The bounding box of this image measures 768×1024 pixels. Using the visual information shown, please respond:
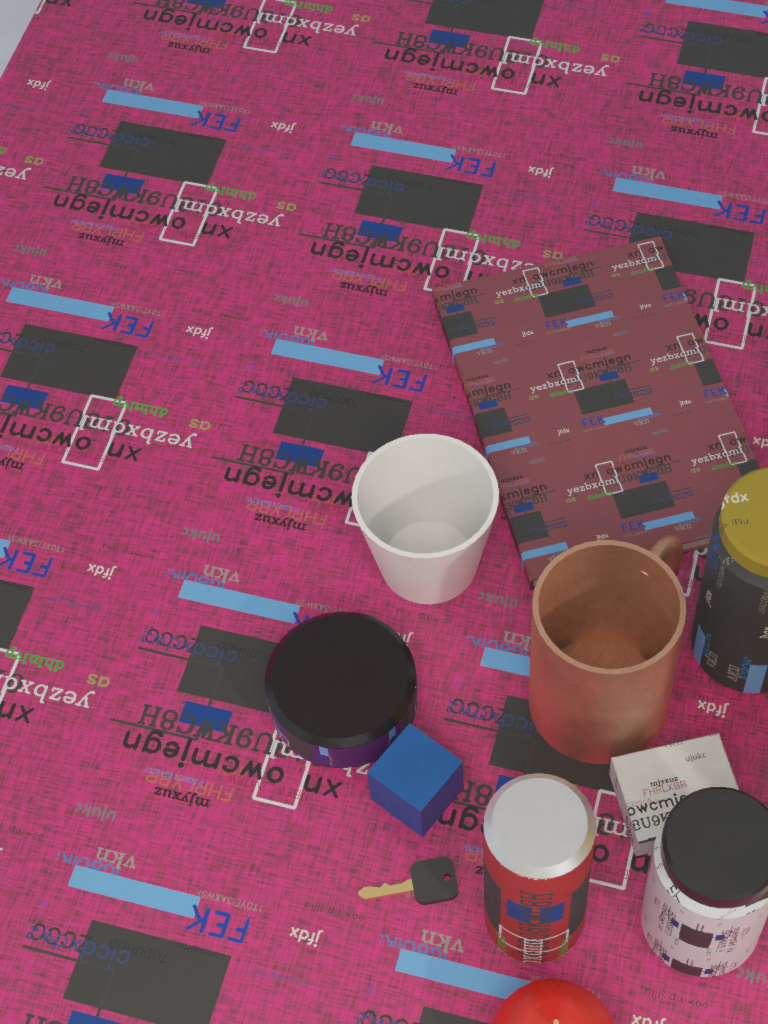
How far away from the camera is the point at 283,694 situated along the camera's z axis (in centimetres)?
101.3

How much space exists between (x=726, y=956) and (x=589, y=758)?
0.140m

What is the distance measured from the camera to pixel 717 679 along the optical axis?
1033 mm

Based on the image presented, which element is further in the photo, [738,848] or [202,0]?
[202,0]

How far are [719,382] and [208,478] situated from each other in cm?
32.3

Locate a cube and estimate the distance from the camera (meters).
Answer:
[416, 780], 0.980 meters

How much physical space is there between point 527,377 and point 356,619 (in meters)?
0.211

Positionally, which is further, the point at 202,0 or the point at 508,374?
the point at 202,0

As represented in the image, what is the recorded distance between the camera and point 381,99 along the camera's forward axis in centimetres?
129.4

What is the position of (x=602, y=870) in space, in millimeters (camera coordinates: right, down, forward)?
(118, 194, 987)

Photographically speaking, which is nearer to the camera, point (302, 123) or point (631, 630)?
point (631, 630)

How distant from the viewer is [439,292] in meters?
1.185

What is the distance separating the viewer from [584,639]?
1055 millimetres

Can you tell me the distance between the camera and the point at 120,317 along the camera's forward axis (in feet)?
3.946

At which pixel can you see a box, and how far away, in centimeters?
(665, 783), 98.7 centimeters

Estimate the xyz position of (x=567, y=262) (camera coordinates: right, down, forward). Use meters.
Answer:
(0.120, -0.163, 1.192)

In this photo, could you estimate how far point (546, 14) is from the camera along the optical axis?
4.364 ft

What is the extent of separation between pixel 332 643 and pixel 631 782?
18.3cm

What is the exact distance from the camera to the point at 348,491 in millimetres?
1123
